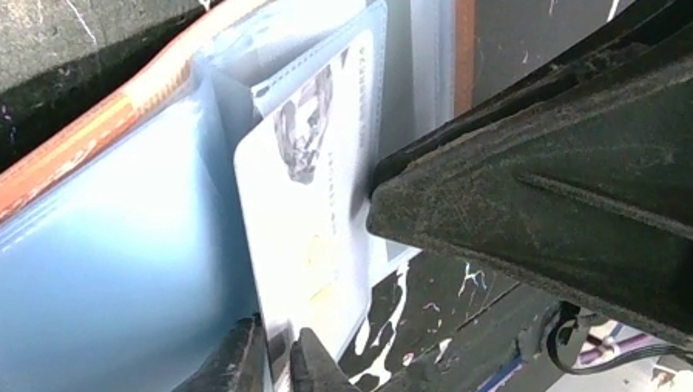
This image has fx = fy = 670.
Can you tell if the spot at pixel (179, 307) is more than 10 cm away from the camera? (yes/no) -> Yes
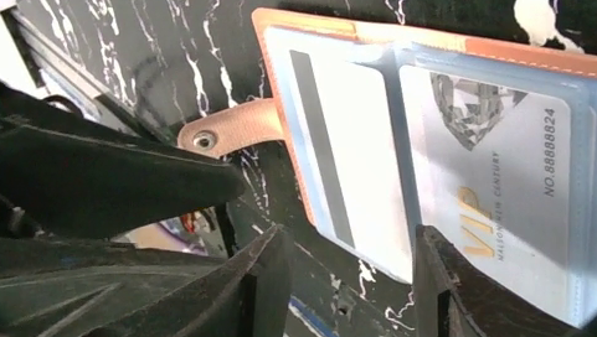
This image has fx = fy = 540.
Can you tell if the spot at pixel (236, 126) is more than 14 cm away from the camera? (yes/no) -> Yes
